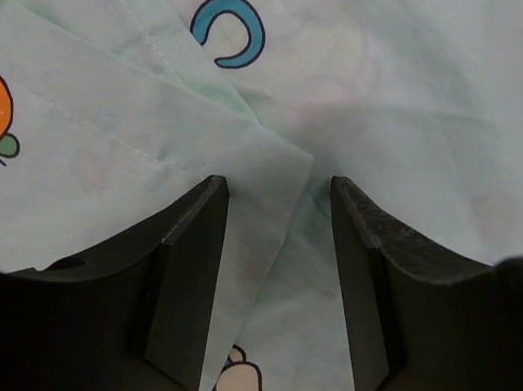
Prompt: Going 5.3 centimetres along the direction the fingers point: short of the cloth at pixel (397, 36) still? Return a boolean.
Response: False

Prompt: Left or right: which way must the jaws travel to line up with the cloth at pixel (397, 36)?
Response: Right

